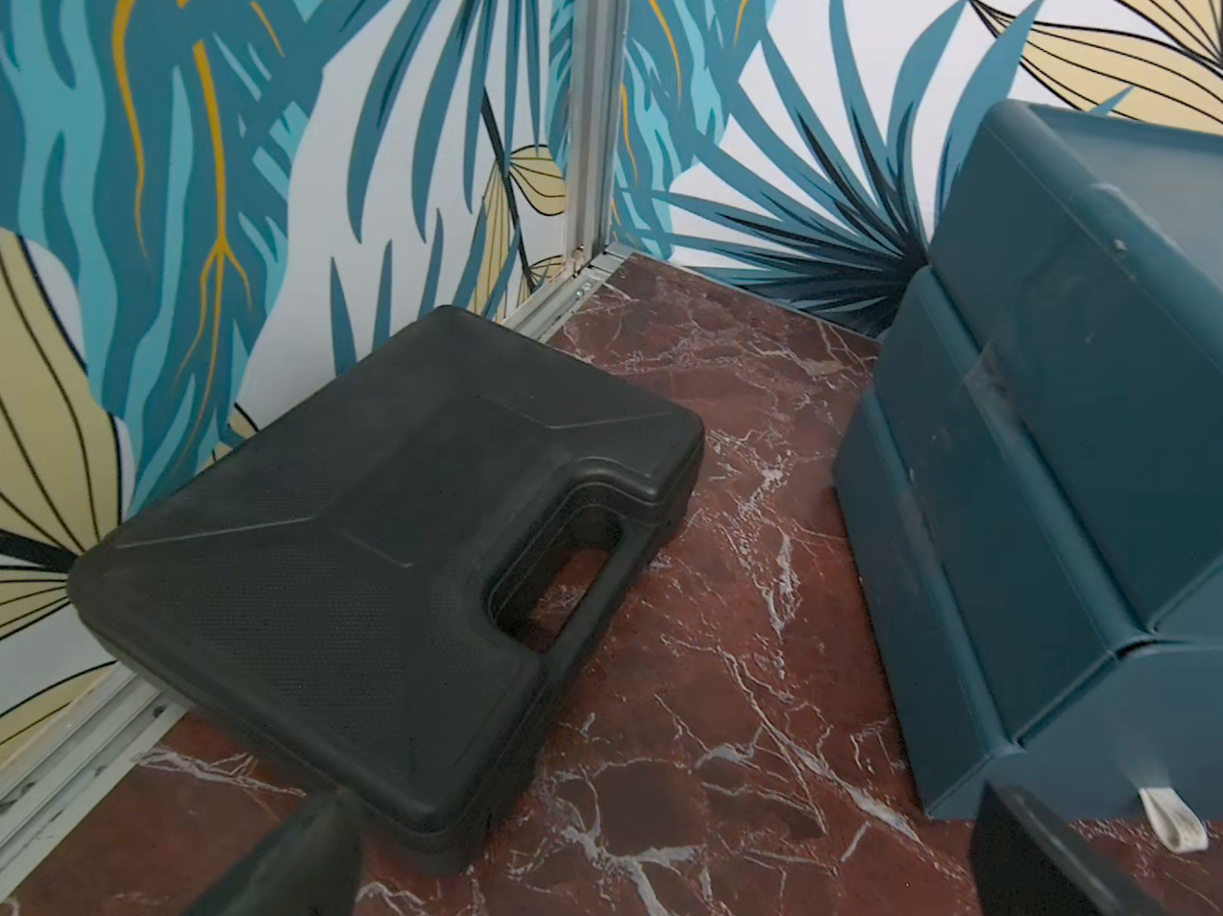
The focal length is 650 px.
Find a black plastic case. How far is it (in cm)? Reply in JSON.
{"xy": [317, 590], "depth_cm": 25.7}
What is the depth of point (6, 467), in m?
0.254
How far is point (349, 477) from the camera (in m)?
0.296
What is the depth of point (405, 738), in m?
0.225
